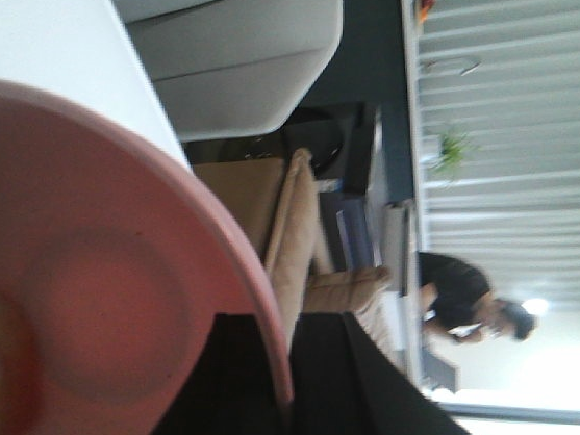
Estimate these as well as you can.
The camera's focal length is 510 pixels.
depth at the surface at x=91, y=352 (centimeters): 15.5
camera depth of the surface at x=252, y=112 (centimeters): 101.1
closer to viewer the surface at x=215, y=97 vs the surface at x=103, y=77: surface at x=103, y=77
depth at the surface at x=268, y=162 (centimeters): 167.7
